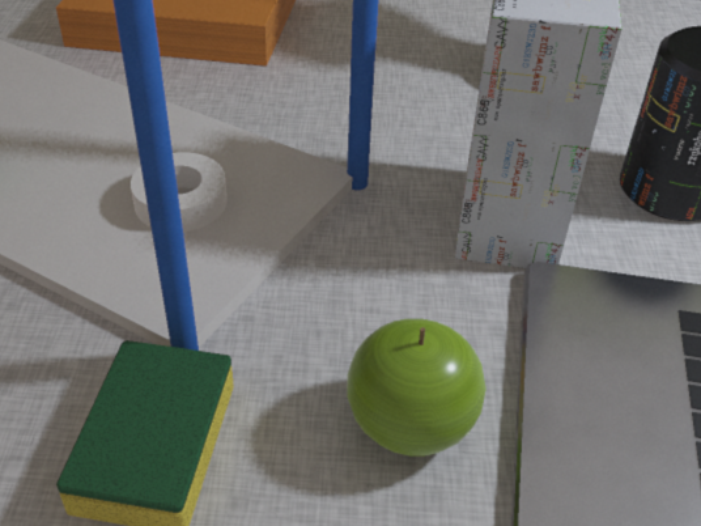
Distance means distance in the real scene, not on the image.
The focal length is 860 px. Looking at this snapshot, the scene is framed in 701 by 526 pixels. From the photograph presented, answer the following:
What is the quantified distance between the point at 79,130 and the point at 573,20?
0.374 metres

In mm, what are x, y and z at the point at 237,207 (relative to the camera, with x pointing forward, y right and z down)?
(579, -77, -38)

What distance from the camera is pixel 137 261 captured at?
0.537m

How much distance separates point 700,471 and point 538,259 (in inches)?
6.52

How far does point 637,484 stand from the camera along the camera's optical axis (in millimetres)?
429

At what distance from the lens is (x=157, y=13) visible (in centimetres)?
72.2

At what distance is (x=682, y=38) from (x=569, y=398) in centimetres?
25.1

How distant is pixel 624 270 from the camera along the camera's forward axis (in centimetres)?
56.1

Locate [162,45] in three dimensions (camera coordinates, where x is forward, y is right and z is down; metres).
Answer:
(0.737, -0.162, -0.188)

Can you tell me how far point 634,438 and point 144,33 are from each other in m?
0.311

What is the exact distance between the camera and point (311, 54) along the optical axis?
754 millimetres

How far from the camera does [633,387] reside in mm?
474

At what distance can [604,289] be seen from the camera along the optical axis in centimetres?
52.9

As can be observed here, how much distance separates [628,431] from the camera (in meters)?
0.453

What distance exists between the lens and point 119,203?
0.579 m

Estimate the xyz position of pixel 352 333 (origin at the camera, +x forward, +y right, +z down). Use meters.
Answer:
(0.513, 0.001, 0.042)
